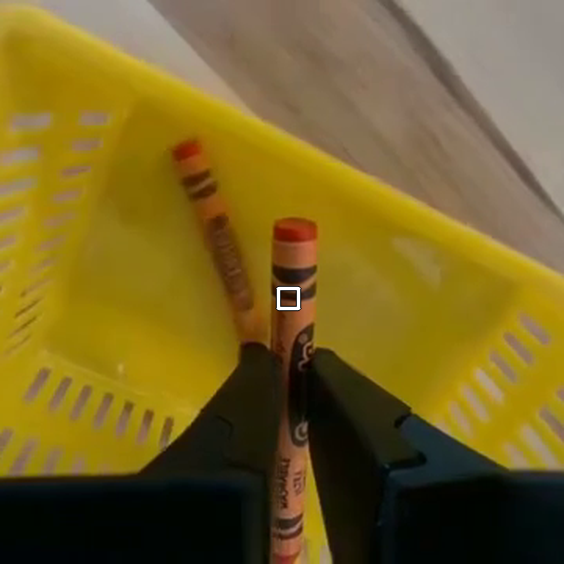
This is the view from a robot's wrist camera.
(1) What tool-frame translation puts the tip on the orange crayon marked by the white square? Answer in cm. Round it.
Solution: 0 cm to the left, 2 cm up and 1 cm back
